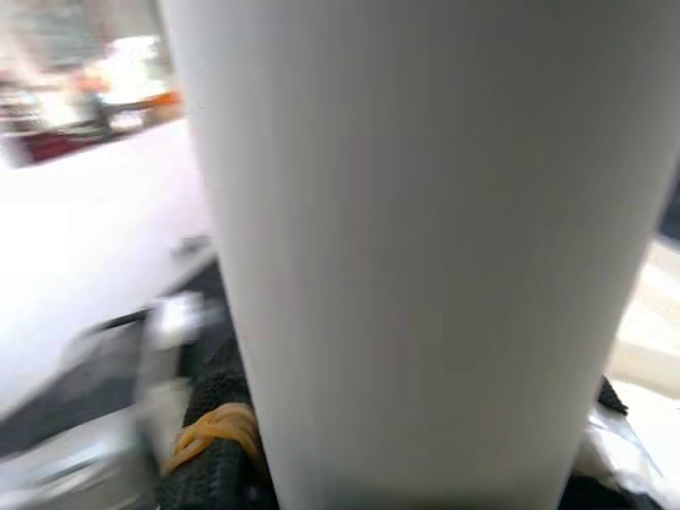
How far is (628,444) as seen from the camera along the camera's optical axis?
2.70 inches

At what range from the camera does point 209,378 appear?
71mm

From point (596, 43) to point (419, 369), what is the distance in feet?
0.13

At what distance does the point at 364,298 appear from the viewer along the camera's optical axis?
0.05m

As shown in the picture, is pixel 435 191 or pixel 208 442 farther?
pixel 208 442

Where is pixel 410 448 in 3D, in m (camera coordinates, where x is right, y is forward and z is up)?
(0.010, 0.060, -0.028)

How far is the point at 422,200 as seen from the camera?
4.6cm

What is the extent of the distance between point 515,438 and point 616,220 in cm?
3.3

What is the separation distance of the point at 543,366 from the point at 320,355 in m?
0.03

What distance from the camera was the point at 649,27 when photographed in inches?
1.60

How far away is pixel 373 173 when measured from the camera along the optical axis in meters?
0.05

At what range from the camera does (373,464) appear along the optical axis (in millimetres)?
62

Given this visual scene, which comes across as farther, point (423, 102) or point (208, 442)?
point (208, 442)

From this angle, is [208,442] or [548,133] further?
[208,442]

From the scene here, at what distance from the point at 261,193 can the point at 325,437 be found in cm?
3.6

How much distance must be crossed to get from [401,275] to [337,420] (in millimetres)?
25

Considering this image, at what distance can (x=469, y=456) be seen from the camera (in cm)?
6.1

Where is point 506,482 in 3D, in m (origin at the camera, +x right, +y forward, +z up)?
(0.025, 0.064, -0.035)

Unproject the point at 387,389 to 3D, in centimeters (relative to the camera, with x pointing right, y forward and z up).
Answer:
(0.6, 5.6, -1.9)

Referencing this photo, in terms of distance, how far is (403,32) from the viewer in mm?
41

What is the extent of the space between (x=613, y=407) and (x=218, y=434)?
0.06 meters
